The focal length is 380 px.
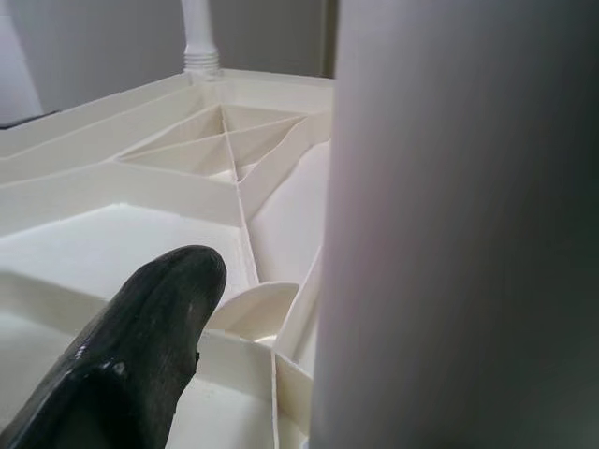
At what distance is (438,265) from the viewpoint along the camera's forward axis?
55 millimetres

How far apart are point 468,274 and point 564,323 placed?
18 millimetres

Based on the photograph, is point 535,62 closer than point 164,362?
Yes

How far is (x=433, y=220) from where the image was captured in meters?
0.053

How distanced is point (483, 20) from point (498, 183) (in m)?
0.021

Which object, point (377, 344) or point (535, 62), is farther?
point (377, 344)

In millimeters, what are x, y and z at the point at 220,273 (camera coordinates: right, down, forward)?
(-20, 14, 95)

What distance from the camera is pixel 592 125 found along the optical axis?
4.7 cm

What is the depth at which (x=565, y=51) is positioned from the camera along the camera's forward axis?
45mm

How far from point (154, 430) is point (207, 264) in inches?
1.41

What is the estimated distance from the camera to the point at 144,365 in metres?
0.062

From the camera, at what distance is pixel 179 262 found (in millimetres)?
80

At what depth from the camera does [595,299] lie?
0.184ft

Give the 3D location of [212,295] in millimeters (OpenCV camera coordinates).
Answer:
(-20, 18, 88)

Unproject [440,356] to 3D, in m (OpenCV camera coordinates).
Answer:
(0.023, 0.022, 0.061)

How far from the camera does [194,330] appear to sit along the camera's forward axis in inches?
3.08

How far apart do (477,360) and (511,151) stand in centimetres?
3.4

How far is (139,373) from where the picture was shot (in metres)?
0.061
